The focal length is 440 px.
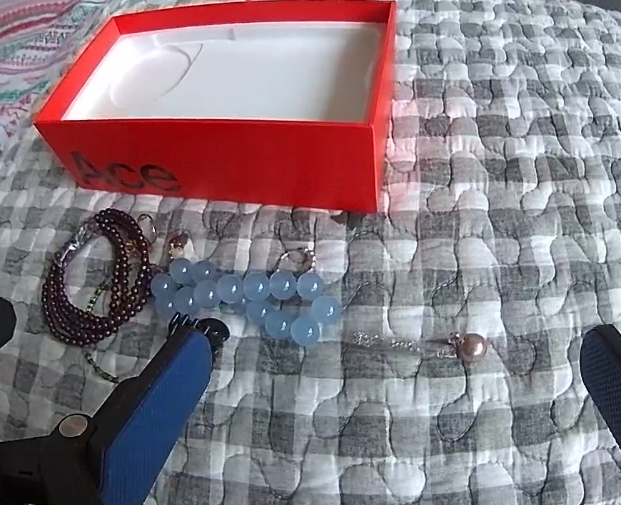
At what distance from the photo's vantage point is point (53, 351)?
19.3cm

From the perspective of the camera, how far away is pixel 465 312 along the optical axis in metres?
0.173

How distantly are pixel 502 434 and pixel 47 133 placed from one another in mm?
254

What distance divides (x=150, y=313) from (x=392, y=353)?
111mm

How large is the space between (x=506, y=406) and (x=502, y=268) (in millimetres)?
61

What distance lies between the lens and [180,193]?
0.731 ft

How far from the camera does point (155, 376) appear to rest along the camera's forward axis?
9.1 centimetres

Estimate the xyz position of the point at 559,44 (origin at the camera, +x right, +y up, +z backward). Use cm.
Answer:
(16.6, 14.1, -23.9)

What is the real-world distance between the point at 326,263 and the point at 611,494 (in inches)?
6.22

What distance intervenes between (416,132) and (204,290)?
0.442 feet

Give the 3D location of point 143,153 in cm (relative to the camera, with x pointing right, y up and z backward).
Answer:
(-8.2, 4.4, -19.6)

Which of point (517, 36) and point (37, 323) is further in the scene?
point (517, 36)

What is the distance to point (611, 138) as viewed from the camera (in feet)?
0.656

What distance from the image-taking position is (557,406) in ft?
0.482

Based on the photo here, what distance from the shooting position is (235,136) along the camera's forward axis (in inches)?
6.76

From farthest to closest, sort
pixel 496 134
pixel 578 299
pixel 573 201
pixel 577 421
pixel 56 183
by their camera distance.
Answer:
pixel 56 183 → pixel 496 134 → pixel 573 201 → pixel 578 299 → pixel 577 421

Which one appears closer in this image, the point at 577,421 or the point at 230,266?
the point at 577,421

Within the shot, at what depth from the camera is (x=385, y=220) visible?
0.200m

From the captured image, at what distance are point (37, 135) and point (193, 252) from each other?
187 millimetres

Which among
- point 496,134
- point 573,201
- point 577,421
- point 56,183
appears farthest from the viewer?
point 56,183

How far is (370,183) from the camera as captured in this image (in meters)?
0.182

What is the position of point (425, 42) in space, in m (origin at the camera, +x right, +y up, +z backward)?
(0.071, 0.137, -0.256)

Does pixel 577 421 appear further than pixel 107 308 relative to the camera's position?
No
